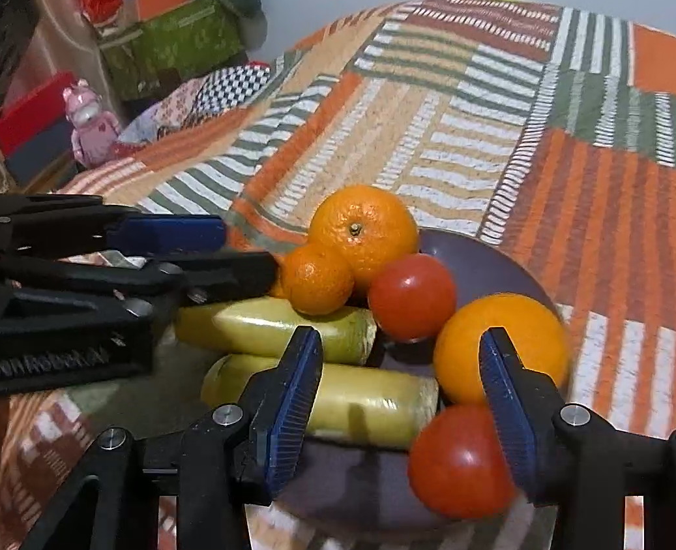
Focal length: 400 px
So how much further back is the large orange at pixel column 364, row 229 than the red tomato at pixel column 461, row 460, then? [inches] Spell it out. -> Four inches
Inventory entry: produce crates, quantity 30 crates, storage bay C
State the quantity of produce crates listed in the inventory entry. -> 30 crates
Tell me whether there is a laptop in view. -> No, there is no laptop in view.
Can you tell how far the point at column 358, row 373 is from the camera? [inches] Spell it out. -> Seven inches
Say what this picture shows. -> Robot grippers reach toward a dark plate of orange citrus fruits, red tomatoes and pale yellow-green cylindrical pieces on a patchwork cloth.
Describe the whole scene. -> A dark plate holding orange citrus fruits, red tomatoes and two pale yellow-green cylindrical pieces rests on a colorful patchwork cloth. Black gripper jaws with blue pads are at the bottom, and another black gripper reaches in from the left. A small pink figure and a green object are visible in the background.
